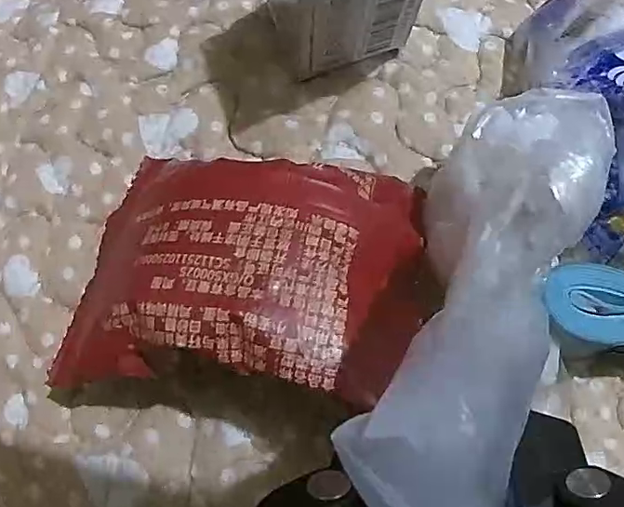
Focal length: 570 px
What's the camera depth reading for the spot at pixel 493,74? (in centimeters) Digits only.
16.3
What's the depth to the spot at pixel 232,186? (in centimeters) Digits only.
12.1
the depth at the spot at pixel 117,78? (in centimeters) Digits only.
16.5
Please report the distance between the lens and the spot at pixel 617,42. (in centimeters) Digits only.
13.5
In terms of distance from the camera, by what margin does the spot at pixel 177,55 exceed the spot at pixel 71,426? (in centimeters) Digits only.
3.7
